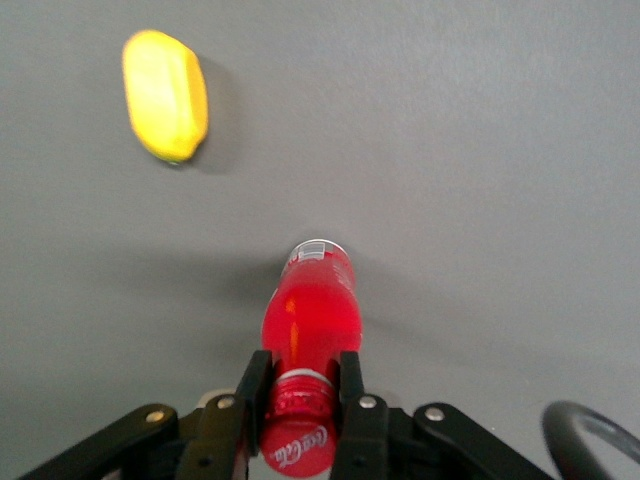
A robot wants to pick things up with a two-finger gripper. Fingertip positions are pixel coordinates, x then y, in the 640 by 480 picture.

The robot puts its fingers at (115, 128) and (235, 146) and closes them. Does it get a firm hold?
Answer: Yes

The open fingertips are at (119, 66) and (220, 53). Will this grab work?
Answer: Yes

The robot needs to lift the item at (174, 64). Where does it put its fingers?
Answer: [[119, 65], [227, 137]]

